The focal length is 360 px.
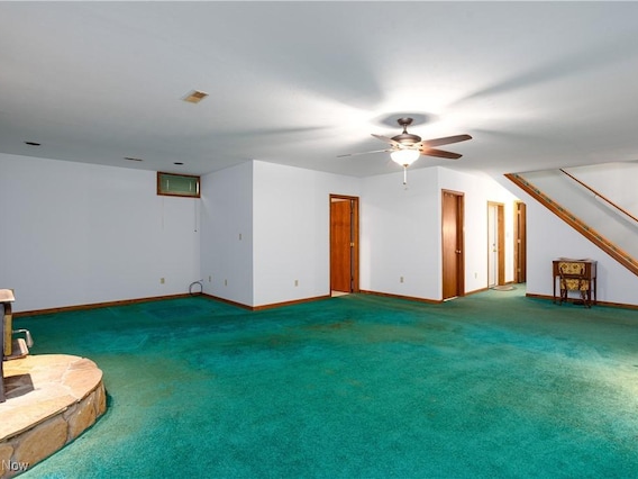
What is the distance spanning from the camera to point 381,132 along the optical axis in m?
4.37

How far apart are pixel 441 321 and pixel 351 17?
438cm

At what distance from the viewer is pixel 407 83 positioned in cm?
296

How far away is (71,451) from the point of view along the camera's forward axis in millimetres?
2231

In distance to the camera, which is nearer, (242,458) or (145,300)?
(242,458)

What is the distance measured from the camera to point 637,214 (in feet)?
23.2

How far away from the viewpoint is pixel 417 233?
6953 mm

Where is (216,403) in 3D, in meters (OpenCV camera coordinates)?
(-0.79, 1.26, 2.81)

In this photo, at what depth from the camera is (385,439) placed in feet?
7.54

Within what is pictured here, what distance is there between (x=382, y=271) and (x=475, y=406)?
16.0 feet

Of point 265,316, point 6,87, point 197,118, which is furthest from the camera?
point 265,316

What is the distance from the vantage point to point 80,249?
641 centimetres

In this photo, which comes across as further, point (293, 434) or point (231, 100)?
point (231, 100)

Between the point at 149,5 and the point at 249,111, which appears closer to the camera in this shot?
the point at 149,5

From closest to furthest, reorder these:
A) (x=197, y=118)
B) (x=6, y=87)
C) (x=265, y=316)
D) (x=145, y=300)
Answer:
1. (x=6, y=87)
2. (x=197, y=118)
3. (x=265, y=316)
4. (x=145, y=300)

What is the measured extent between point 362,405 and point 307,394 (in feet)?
1.54

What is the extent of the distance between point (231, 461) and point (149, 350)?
2430mm

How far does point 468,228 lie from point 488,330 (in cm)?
317

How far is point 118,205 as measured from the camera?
6.79 m

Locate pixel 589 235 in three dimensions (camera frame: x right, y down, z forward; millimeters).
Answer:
(5030, -72, 6626)

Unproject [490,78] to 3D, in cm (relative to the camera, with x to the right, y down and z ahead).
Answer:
(136, -128, 285)

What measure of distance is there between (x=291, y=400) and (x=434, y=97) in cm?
287

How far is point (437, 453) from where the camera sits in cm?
214
